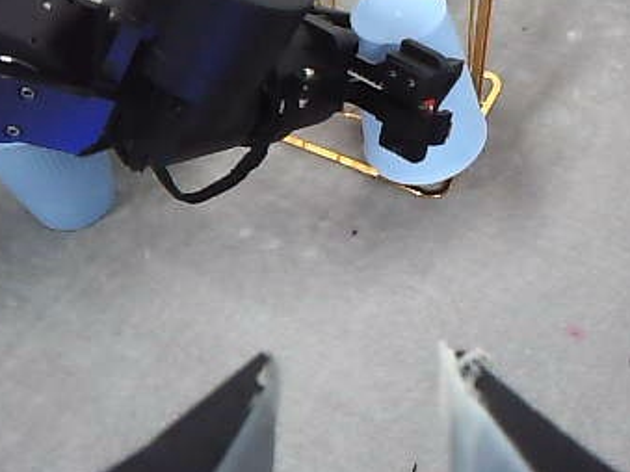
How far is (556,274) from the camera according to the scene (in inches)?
21.00

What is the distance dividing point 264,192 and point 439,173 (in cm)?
12.8

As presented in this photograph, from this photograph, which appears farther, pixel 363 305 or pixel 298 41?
pixel 363 305

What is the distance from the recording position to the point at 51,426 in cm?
50.3

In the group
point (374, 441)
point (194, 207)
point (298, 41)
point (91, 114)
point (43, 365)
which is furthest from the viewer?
point (194, 207)

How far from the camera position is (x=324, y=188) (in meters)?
0.583

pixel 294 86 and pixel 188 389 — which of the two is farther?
pixel 188 389

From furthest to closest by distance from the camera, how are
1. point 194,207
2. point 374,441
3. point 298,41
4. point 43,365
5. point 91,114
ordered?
point 194,207, point 43,365, point 374,441, point 298,41, point 91,114

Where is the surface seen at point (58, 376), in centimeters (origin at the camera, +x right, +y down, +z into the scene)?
(-15.3, 8.4, 52.0)

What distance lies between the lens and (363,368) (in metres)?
0.509

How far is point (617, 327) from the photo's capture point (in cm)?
51.0

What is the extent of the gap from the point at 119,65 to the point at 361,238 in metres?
0.259

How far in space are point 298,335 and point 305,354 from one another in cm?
1.4

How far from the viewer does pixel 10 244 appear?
1.881ft

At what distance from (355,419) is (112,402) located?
0.473ft

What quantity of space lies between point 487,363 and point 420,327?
0.152ft

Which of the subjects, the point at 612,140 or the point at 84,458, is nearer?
the point at 84,458

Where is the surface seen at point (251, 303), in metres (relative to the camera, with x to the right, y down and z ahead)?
(-0.040, 0.043, 0.538)

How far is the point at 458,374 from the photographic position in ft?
0.412

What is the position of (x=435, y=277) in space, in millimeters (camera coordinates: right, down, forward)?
(78, 27, 538)

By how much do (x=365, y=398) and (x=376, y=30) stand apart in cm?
21.4

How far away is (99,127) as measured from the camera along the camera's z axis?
14.05 inches

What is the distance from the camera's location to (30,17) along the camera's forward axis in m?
0.320
